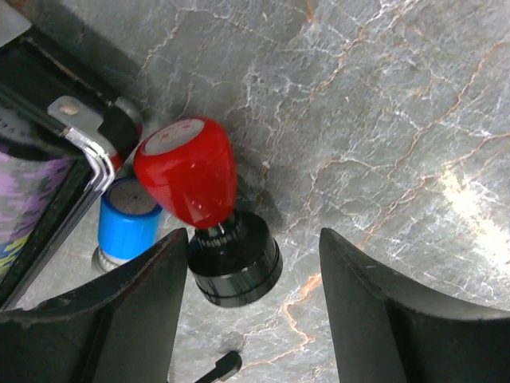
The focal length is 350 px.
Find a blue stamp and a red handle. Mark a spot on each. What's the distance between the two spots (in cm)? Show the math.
Blue stamp: pixel (124, 223), depth ≈ 14.6 cm
Red handle: pixel (189, 175), depth ≈ 11.5 cm
Gap in the image plane ≈ 3.8 cm
Depth gap = 14.6 - 11.5 = 3.1 cm
Distance = √(gap in the image plane² + depth gap²) = √(3.8² + 3.1²) = 4.9 cm
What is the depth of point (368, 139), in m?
0.130
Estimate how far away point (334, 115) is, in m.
0.126
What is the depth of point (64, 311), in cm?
6.6
